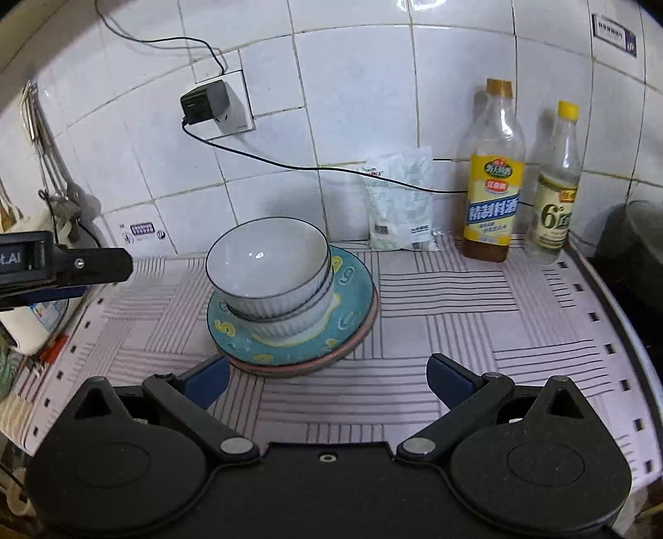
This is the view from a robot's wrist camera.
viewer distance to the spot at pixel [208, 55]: 32 centimeters
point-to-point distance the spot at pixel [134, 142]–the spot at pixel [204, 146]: 14 centimeters
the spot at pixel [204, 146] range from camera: 42 centimeters
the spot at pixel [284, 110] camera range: 38 centimeters
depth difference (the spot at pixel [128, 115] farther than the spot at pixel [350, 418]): 8 centimeters
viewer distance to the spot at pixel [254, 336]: 35 centimeters
